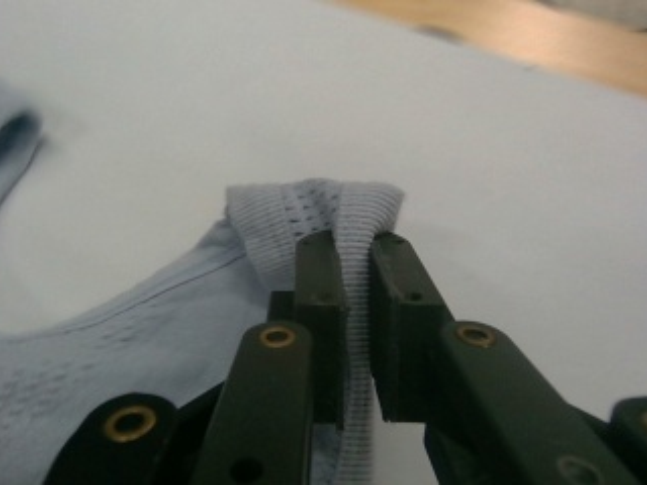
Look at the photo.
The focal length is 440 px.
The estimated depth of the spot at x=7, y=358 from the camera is 9.6 centimeters.
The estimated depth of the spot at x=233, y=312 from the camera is 11.5 centimeters.
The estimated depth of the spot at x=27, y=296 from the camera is 13.7 centimeters.
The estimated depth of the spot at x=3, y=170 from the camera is 15.5 centimeters.
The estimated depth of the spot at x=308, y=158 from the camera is 17.5 centimeters.
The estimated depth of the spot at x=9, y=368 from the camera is 9.4 centimeters.
